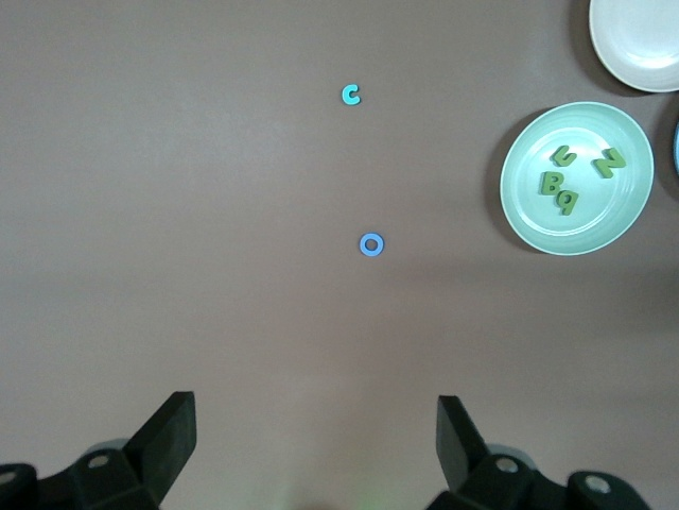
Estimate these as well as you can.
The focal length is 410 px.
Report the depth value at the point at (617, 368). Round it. About 25 in from the camera.
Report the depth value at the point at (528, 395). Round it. About 25 in from the camera.
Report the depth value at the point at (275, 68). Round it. About 21 in from the camera.
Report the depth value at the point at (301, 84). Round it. About 21 in from the camera.
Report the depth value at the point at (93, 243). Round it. About 24 in from the camera.
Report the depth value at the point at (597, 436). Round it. About 26 in from the camera.
